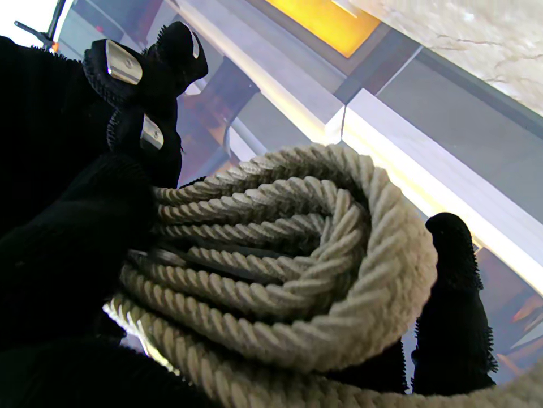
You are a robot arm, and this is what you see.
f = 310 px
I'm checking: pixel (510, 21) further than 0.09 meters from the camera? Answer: Yes.
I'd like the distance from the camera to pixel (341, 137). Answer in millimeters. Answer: I'd estimate 426 millimeters.
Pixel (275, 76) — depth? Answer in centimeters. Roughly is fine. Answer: 51 centimeters from the camera.
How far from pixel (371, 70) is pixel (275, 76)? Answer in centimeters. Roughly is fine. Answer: It's about 16 centimeters.
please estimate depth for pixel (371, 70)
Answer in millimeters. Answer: Estimated at 423 millimeters.
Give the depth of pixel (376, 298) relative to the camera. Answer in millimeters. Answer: That's 58 millimeters.
